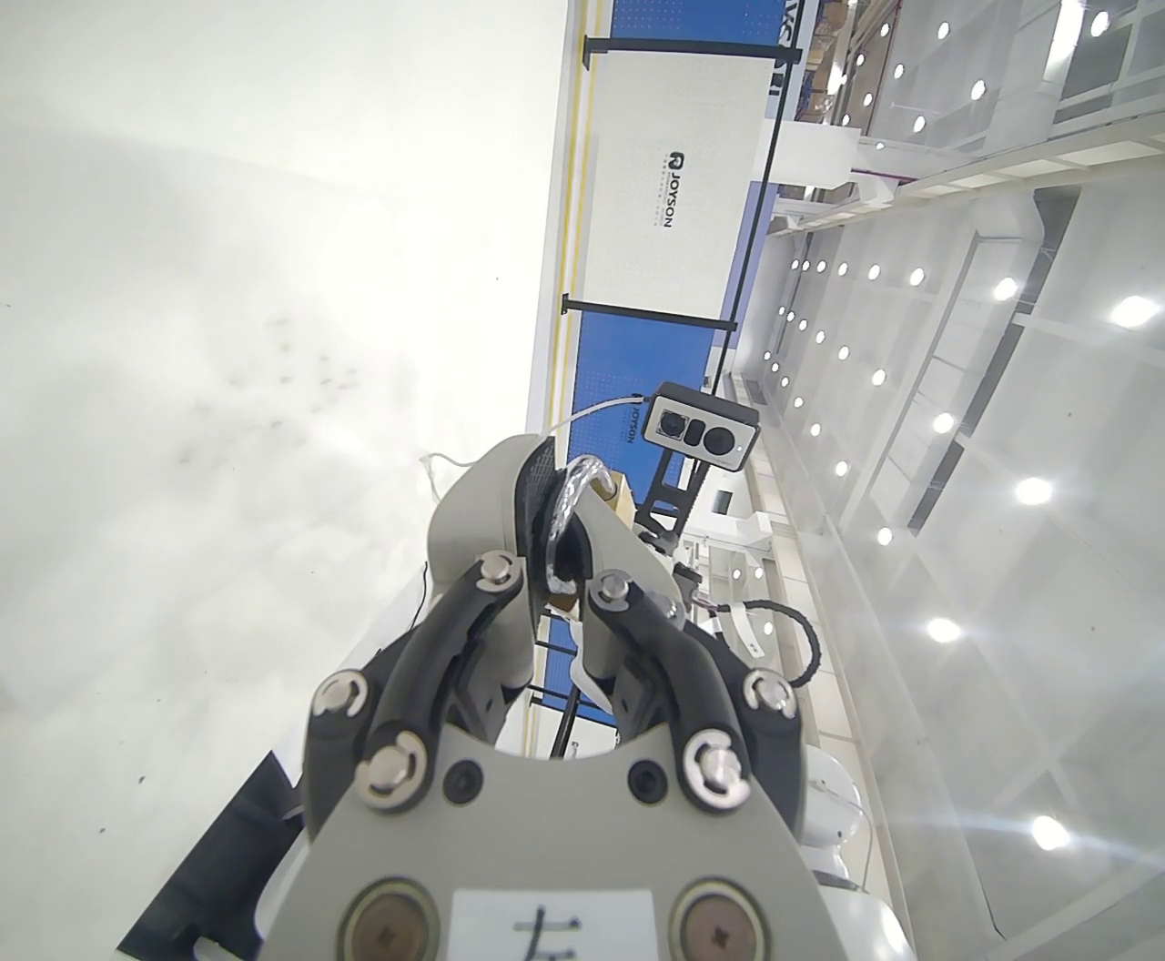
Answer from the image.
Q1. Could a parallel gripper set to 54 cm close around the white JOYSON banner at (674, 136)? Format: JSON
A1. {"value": false}

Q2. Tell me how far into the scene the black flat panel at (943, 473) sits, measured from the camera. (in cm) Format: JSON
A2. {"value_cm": 444.8}

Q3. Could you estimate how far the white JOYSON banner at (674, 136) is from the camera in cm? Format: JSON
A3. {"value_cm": 242.4}

